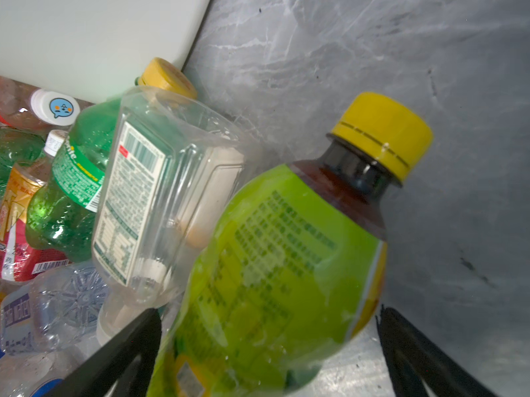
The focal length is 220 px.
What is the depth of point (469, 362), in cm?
9.5
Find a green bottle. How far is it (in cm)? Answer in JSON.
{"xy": [63, 205], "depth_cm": 14.6}
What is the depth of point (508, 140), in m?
0.092
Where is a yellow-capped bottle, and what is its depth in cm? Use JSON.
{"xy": [284, 290], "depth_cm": 6.7}
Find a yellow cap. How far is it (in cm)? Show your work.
Position in the image: (379, 126)
Endpoints: (349, 106), (421, 157)
Size in pixels = sqrt((421 - 349)^2 + (157 - 106)^2) = 88 px
Actual size ≈ 2.8 cm
Distance from the camera = focal length * actual size / size in pixels = 220 * 2.8 / 88 = 7.0 cm
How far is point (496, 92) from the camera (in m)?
0.094
